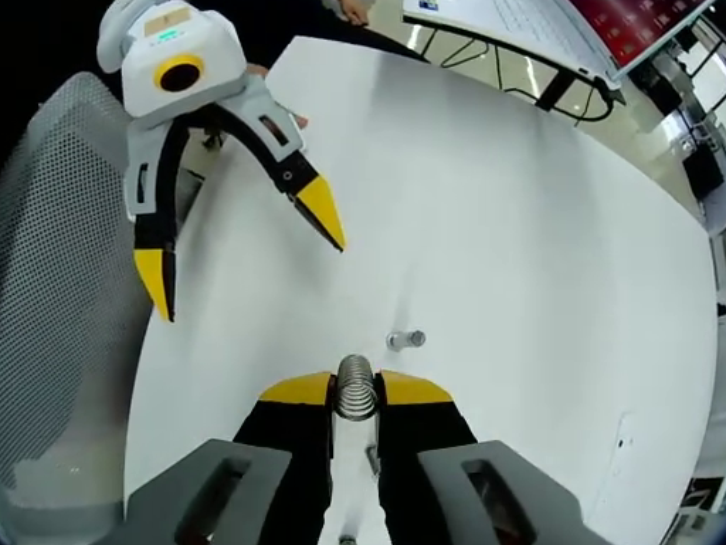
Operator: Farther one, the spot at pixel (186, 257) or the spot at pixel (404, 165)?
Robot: The farther one is the spot at pixel (404, 165).
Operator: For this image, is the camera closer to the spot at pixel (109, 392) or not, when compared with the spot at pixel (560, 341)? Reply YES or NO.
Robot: YES.
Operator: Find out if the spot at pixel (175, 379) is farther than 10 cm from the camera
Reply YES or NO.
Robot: YES.
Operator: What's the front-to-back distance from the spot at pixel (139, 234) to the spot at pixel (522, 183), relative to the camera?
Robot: Close to 16.7 cm.
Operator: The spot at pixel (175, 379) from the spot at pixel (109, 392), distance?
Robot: Straight line: 9.7 cm.
